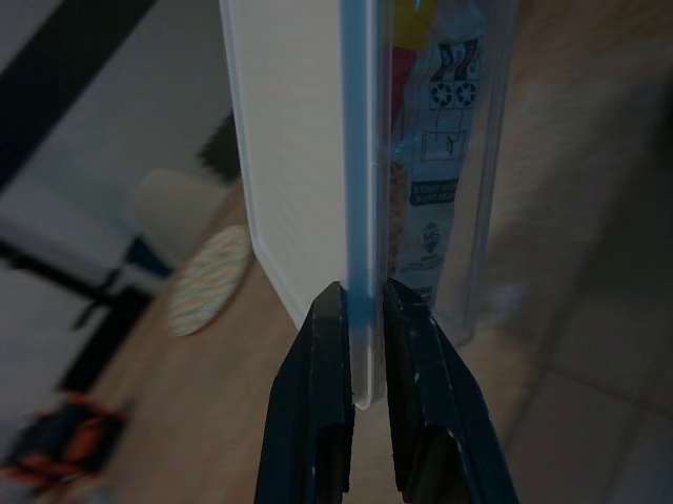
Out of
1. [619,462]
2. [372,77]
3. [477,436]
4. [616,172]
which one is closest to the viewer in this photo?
[477,436]

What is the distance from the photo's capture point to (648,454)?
188mm

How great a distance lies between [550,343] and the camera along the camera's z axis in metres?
0.244

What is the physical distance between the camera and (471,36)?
99 mm

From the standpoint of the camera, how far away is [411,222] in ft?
0.380

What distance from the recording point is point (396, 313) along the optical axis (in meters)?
0.090

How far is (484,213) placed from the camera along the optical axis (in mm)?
127

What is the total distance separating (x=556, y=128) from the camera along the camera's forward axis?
340 mm

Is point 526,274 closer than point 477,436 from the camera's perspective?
No

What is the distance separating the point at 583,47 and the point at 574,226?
0.210m

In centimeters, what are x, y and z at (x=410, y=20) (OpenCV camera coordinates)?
(1.6, -5.3, 9.4)

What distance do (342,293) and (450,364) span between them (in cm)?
3.6

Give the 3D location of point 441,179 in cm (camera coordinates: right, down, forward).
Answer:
(2.8, -2.0, 11.3)

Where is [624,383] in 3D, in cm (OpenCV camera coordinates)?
(14.4, 6.6, 20.9)

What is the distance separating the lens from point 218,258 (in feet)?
2.312

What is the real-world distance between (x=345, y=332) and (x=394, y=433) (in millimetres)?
21

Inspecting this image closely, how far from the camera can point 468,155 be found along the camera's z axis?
0.113m

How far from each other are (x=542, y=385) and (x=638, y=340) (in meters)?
0.054

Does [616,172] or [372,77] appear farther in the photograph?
[616,172]

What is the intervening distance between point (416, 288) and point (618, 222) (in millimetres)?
202

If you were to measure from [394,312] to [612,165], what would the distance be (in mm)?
271

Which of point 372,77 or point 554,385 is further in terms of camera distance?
point 554,385

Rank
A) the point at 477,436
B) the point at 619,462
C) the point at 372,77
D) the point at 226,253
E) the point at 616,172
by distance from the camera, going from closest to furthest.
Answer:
the point at 477,436 → the point at 372,77 → the point at 619,462 → the point at 616,172 → the point at 226,253
